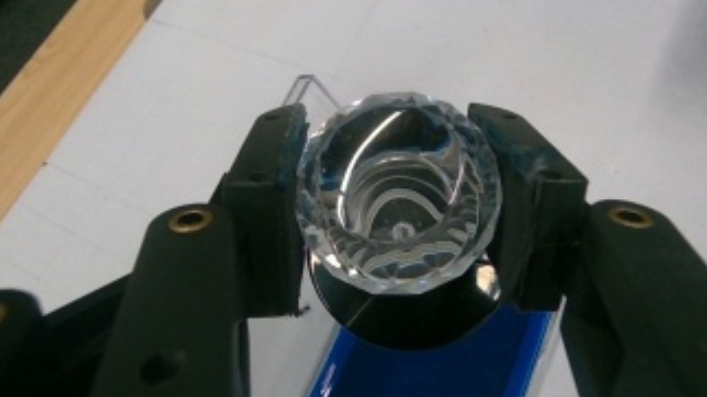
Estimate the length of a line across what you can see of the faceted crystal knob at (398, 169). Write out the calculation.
True size ≈ 4.1 cm
Opposite edges: (398, 93), (398, 292)
Size in the image = 292 - 93 = 199 px
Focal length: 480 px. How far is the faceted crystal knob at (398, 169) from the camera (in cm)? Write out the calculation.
Depth = focal length · true size / size in the image = 480 · 4.1 / 199 = 9.9 cm
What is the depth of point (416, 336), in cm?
10.8
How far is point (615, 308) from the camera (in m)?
0.066
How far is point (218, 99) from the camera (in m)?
0.295
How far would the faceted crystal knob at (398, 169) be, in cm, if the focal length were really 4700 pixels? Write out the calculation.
Depth = focal length · true size / size in the image = 4700 · 4.1 / 199 = 96.8 cm
